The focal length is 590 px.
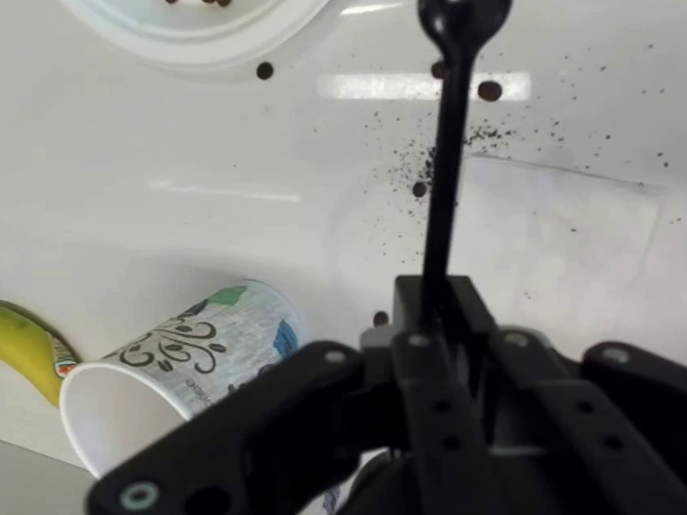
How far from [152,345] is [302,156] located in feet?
0.39

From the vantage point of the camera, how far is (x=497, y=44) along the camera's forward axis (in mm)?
249

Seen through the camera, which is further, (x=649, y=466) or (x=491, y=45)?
(x=491, y=45)

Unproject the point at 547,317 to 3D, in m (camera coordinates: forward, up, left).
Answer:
(0.288, -0.029, -0.097)

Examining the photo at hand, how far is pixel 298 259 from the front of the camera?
33.2 centimetres

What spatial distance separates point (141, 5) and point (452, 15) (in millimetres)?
217

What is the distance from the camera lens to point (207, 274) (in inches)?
14.30

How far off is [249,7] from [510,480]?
24.8 cm

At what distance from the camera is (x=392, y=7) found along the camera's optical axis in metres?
0.26

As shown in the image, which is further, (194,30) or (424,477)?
(194,30)

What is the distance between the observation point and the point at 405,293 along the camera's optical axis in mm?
159

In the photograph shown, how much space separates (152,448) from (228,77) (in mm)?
244

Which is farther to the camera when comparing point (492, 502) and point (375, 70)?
point (375, 70)

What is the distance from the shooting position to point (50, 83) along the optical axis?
0.35 m

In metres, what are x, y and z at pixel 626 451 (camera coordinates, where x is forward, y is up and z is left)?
(0.089, -0.028, -0.041)

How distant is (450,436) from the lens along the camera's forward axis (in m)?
0.09

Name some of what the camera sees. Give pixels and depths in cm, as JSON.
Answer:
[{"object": "black spoon", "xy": [450, 127], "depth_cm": 14.3}]

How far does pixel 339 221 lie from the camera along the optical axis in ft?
1.02
